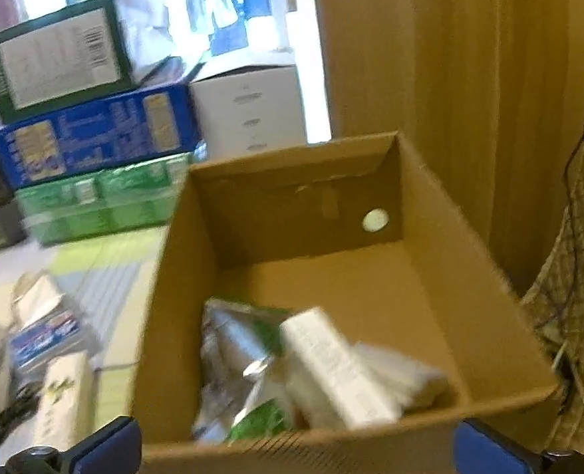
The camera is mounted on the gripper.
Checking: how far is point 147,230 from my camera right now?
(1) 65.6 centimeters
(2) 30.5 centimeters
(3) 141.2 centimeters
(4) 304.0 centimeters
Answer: (1) 65.6 centimeters
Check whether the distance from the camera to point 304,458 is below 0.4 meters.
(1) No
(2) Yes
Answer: (2) Yes
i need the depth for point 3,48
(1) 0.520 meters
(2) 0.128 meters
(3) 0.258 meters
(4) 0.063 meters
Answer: (1) 0.520 meters
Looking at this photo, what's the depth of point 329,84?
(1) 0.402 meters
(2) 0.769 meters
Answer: (2) 0.769 meters
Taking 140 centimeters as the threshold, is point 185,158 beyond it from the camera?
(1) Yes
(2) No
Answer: (2) No
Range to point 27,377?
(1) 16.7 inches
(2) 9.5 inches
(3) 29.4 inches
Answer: (1) 16.7 inches
